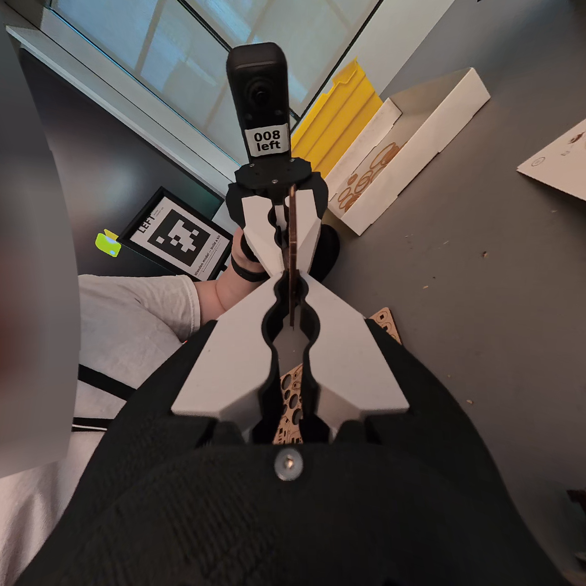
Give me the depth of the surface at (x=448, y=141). 24.3 cm
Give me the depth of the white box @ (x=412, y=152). 24.5 cm
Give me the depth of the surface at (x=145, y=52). 214.4 cm
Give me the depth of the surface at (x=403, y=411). 6.4 cm
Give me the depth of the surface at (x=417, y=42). 204.1 cm
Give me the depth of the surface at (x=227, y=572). 3.8 cm
